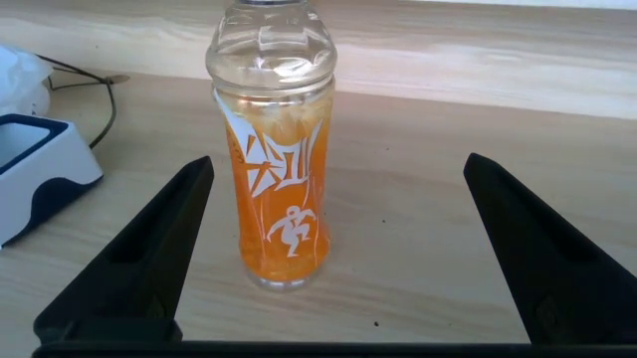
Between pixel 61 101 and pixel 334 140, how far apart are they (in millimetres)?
457

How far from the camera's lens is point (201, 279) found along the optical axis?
266mm

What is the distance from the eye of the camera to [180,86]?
584mm

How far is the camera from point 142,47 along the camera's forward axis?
0.60m

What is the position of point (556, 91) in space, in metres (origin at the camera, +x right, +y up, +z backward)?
(0.357, 0.131, -0.487)

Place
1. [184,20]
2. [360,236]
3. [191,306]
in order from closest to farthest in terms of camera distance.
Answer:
[191,306] → [360,236] → [184,20]

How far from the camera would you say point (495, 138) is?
44.1 centimetres

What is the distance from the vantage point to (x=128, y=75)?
24.70 inches

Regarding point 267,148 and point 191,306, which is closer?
point 267,148

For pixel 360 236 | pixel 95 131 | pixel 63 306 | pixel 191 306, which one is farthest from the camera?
pixel 95 131

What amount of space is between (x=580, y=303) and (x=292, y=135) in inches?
5.09

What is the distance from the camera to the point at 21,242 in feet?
0.96

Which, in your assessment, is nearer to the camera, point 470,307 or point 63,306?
point 63,306

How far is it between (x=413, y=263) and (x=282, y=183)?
154 millimetres

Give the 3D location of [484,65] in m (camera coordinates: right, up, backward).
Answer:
(0.249, 0.172, -0.490)

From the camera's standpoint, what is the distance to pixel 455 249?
0.29 meters

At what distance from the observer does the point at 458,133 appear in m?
0.45

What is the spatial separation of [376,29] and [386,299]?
399 mm

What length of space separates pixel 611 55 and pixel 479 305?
1.407 feet

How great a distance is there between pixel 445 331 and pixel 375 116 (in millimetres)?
325

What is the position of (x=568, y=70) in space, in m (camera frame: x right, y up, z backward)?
(0.359, 0.157, -0.466)

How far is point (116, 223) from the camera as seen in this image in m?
0.31

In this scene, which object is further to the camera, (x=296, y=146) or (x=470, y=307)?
(x=470, y=307)
